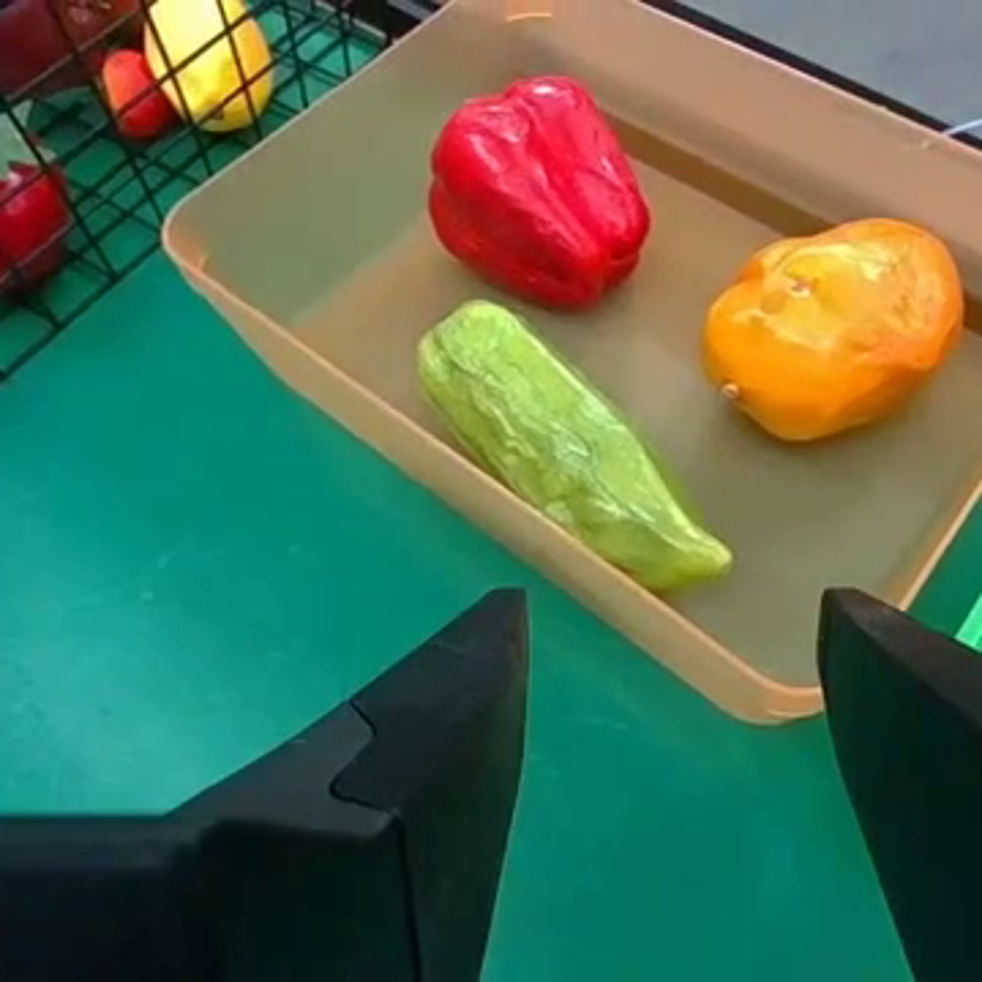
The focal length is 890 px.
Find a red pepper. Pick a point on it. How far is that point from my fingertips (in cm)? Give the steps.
Where the fingertips would meet: at (697, 636), depth ≈ 10.9 cm
Red pepper: at (541, 219), depth ≈ 29.8 cm
Forward = object depth - fingertip depth = 29.8 - 10.9 = 18.9 cm
Right of the fingertips ≈ -3.4 cm
Down from the fingertips ≈ -10.8 cm
Distance = √(forward² + right² + down²) = √(18.9² + (-3.4)² + (-10.8)²) = 22.0 cm
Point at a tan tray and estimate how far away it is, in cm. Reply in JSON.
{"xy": [770, 159], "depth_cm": 33.9}
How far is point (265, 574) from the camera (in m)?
0.292
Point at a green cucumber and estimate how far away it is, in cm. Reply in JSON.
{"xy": [546, 435], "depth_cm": 26.0}
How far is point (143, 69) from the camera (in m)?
0.377
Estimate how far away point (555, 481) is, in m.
0.256
